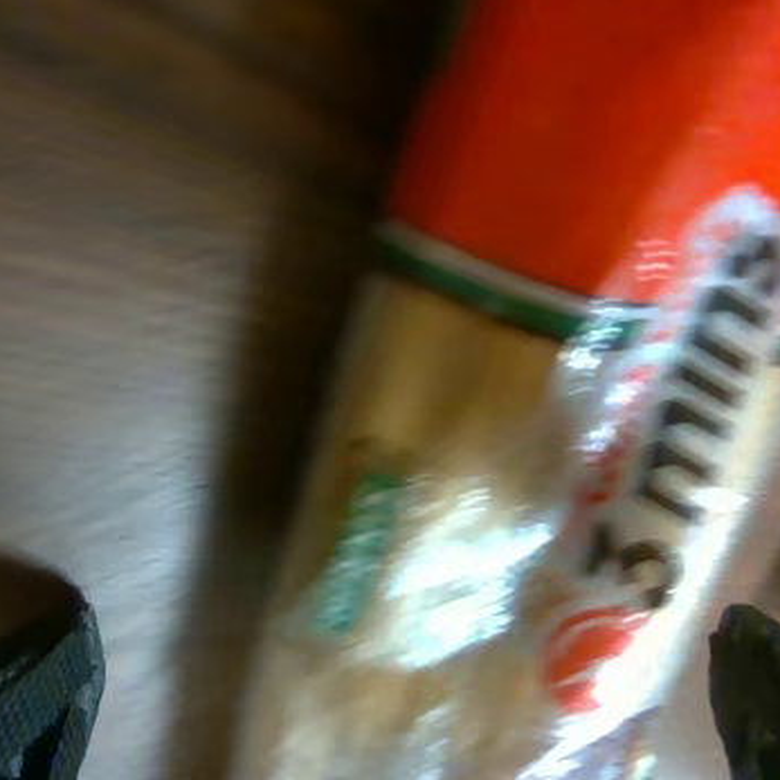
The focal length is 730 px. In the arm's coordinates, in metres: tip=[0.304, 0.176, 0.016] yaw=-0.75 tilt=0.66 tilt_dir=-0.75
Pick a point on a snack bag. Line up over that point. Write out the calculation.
Snack bag: at (668, 140)
Spot straight below the gripper: (398, 640)
Error right in the image ≈ 0.028 m
Error up in the image ≈ 0.062 m
Image right, in the arm's axes = (cos(yaw), sin(yaw)) = (cos(-0.75), sin(-0.75)) = (0.732, -0.682)
Image up, in the arm's axes = (-sin(yaw), cos(yaw)) = (0.682, 0.732)
Move = error right × image right + error up × image up = 0.028 × (0.732, -0.682) + 0.062 × (0.682, 0.732) = (0.063, 0.026) m
Goal = tip + move = (0.304, 0.176) + (0.063, 0.026) = (0.367, 0.202) m
Length of the move = √(0.063² + 0.026²) = 0.068 m
Lined up before the move (within 0.02 m)? 0.068 ≥ 0.02, so no
